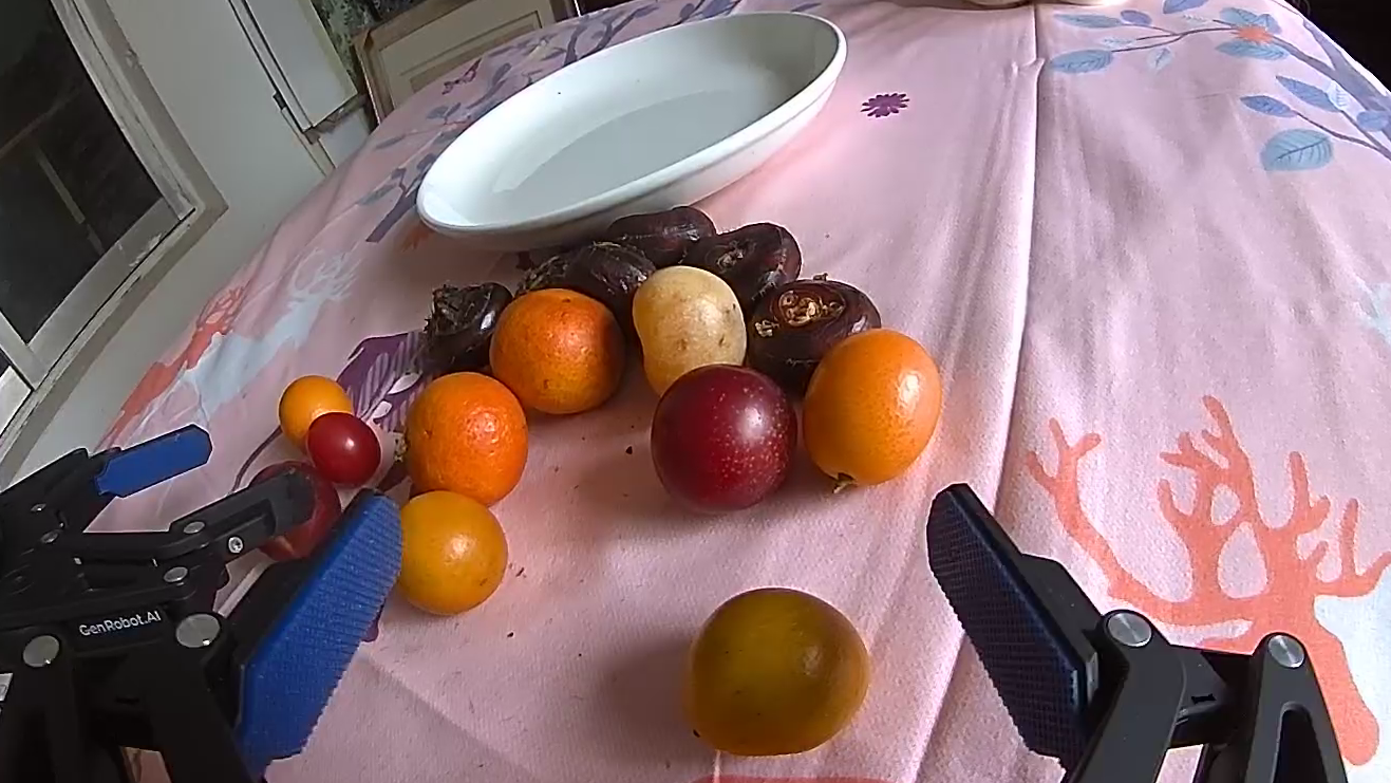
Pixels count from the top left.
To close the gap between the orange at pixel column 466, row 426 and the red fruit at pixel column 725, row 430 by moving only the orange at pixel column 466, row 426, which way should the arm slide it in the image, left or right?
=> right
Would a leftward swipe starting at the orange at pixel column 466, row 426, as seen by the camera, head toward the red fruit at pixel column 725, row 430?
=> no
